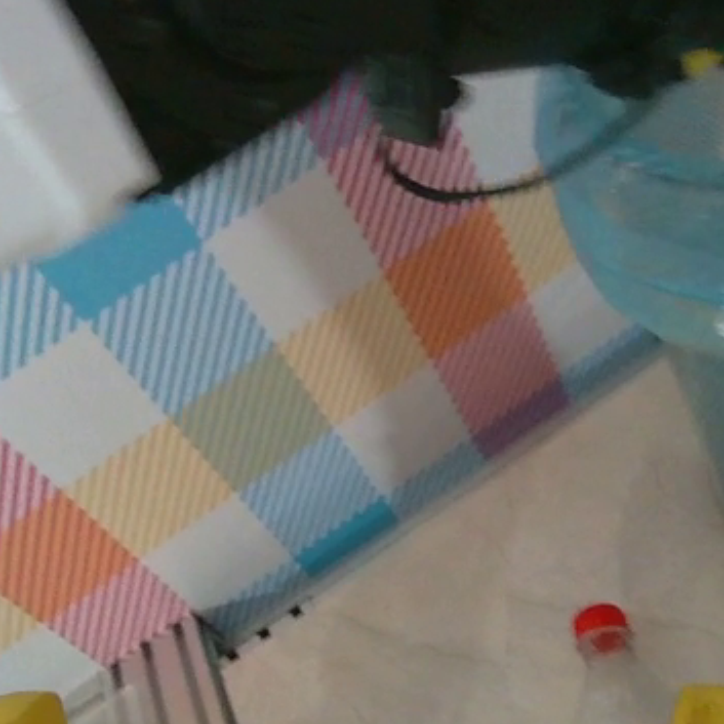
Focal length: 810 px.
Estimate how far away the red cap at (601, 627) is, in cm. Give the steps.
True span ≈ 2.9 cm
Edges: (573, 627), (628, 627)
Span in pixels = 628 - 573 = 55 px
Distance = focal length · true span / span in pixels = 810 · 2.9 / 55 = 42.7 cm
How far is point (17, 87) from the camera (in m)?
0.136
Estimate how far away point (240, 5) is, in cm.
14.2
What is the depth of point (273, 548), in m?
0.638
